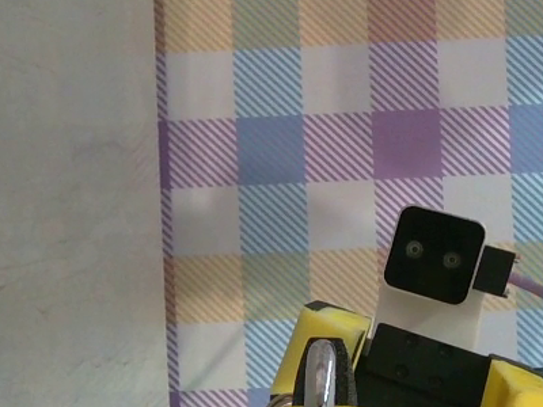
the surface at (x=147, y=72) z-depth: 59.7 cm
the surface at (x=117, y=402) z-depth: 45.8 cm
the surface at (x=341, y=266) z-depth: 68.3 cm
the surface at (x=399, y=403) z-depth: 22.6 cm
the surface at (x=437, y=11) z-depth: 69.0 cm
the surface at (x=402, y=40) z-depth: 69.3 cm
measured depth of the surface at (x=29, y=395): 32.7 cm
